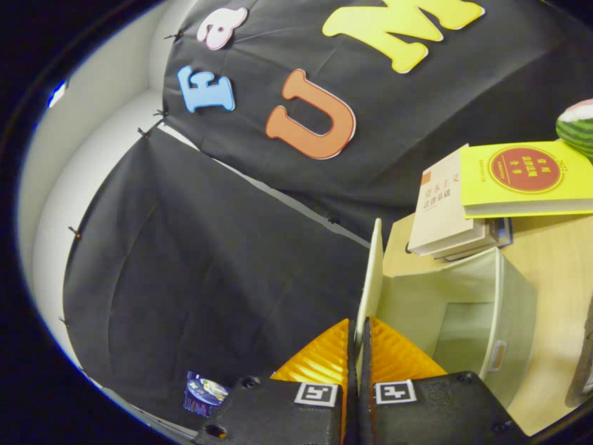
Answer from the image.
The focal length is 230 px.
Q: How far back from the lens is the surface at (468, 142) (centimetres)? Leave out the unit.
A: 43.7
Q: Tell me the distance from the camera to the surface at (446, 232). Report lengths in centimetres. Leave out the unit.
A: 34.1
Q: If I'm looking through this camera, how far away is the surface at (260, 315) (centimetres)? Leave out the unit.
A: 83.4
Q: Distance, the surface at (260, 315) to the surface at (468, 142) (centimetres)? Leave out the unit.
A: 98.4
Q: Is the surface at (469, 242) further back in the scene than the surface at (351, 127)? Yes or no?
A: No.
Q: Is the camera more than 50cm away from the surface at (206, 285)? Yes or no?
A: Yes.
Q: camera to the surface at (533, 139) distance pls
Report lengths in centimetres. Leave out the unit.
A: 29.3
